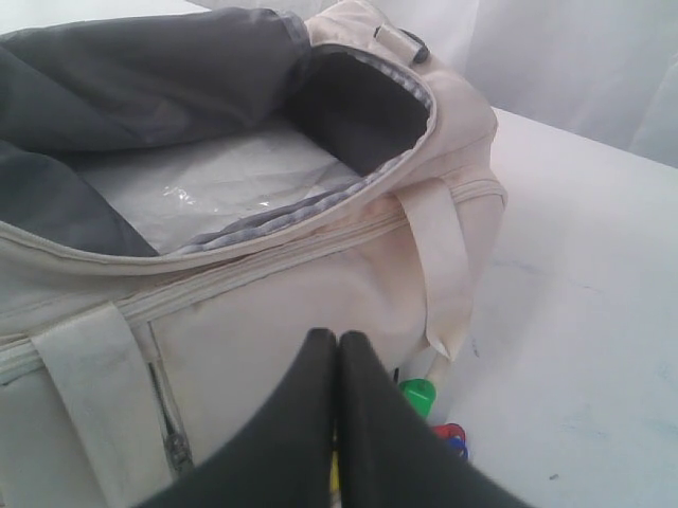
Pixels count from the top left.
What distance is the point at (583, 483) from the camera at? 36.3 cm
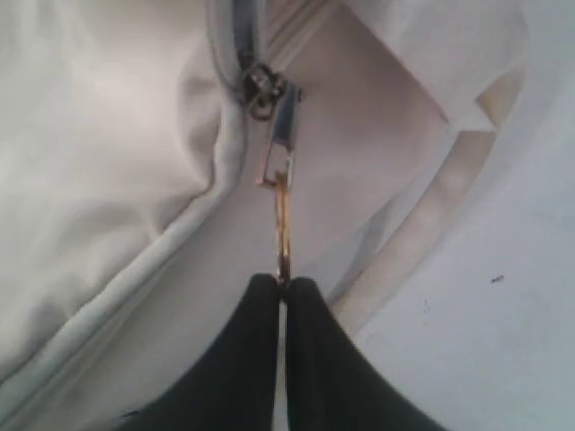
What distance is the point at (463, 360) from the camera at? 28.9 cm
